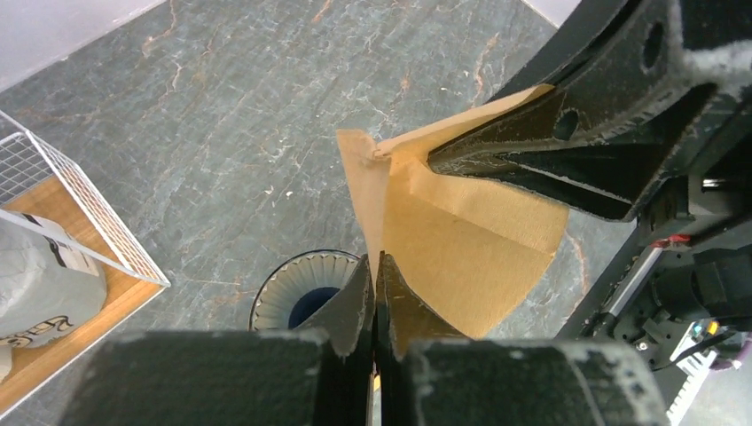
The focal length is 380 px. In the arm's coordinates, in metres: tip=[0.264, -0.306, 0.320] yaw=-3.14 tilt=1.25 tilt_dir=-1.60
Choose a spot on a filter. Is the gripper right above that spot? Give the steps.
Filter: at (309, 279)
Going straight down, the gripper lands at: (356, 328)
Offset right in the image ≈ -0.042 m
Offset up in the image ≈ 0.025 m
Image right, in the arm's axes = (cos(yaw), sin(yaw)) = (cos(-3.14), sin(-3.14)) = (-1.000, -0.002)
Image up, in the arm's axes = (-sin(yaw), cos(yaw)) = (0.002, -1.000)
Move = offset right × image right + offset up × image up = -0.042 × (-1.000, -0.002) + 0.025 × (0.002, -1.000) = (0.042, -0.025) m
Target = tip + move = (0.264, -0.306) + (0.042, -0.025) = (0.306, -0.331) m
Length of the move = √(0.042² + (-0.025)²) = 0.049 m
Lined up (within 0.02 m)? 0.049 ≥ 0.02, so no
